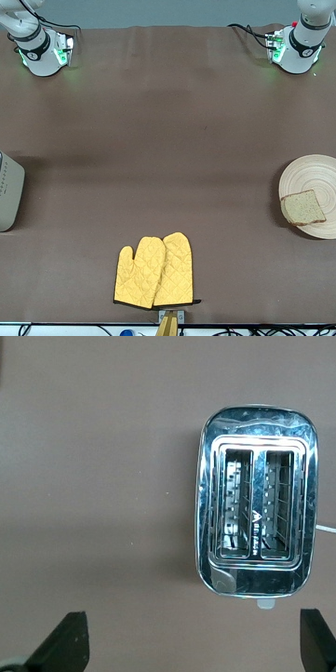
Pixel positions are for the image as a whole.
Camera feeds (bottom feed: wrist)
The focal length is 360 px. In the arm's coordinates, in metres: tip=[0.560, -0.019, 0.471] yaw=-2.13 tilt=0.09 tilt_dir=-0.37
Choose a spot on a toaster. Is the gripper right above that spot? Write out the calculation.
Toaster: pixel (259, 512)
Spot straight below the gripper: (212, 526)
Gap right in the image ≈ 0.061 m
Gap up in the image ≈ 0.017 m
Image right, in the arm's axes = (cos(yaw), sin(yaw)) = (cos(-2.13), sin(-2.13)) = (-0.531, -0.848)
Image up, in the arm's axes = (-sin(yaw), cos(yaw)) = (0.848, -0.531)
Move = gap right × image right + gap up × image up = 0.061 × (-0.531, -0.848) + 0.017 × (0.848, -0.531) = (-0.018, -0.061) m
New position = tip + move = (0.560, -0.019) + (-0.018, -0.061) = (0.542, -0.080) m
Distance to move = √((-0.018)² + (-0.061)²) = 0.064 m
Lined up (within 0.02 m)? 0.064 ≥ 0.02, so no
